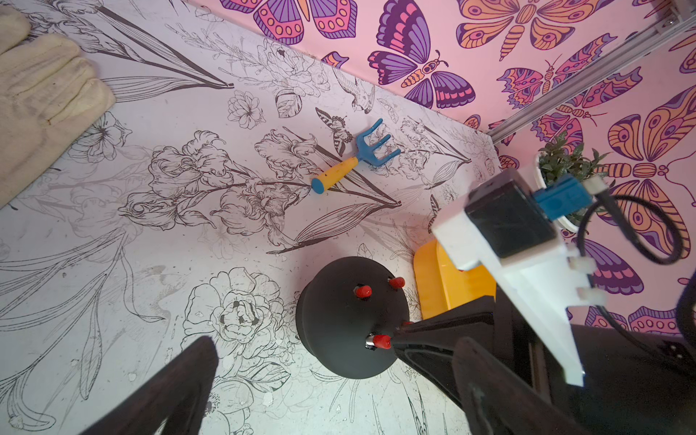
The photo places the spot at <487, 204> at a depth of 4 in.
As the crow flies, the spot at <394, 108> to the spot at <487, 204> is 20 in.
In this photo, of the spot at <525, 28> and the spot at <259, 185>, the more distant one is the spot at <525, 28>.
